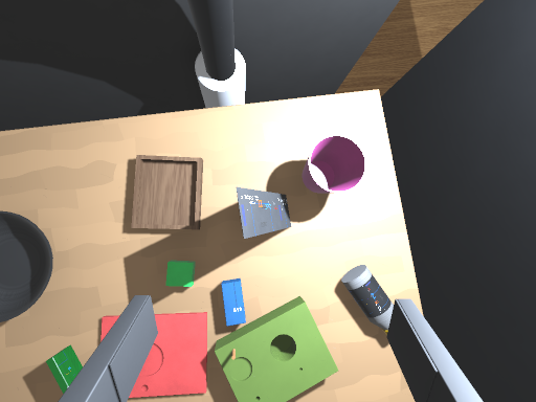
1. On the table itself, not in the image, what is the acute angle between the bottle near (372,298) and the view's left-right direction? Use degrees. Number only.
55
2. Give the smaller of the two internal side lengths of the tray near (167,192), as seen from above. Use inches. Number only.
3.7
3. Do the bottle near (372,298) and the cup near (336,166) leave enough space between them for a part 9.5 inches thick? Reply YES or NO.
NO.
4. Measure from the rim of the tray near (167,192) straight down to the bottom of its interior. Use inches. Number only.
0.6
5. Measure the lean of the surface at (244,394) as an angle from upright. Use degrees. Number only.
90
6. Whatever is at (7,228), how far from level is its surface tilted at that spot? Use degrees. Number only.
39
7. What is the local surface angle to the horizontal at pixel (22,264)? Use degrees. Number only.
0
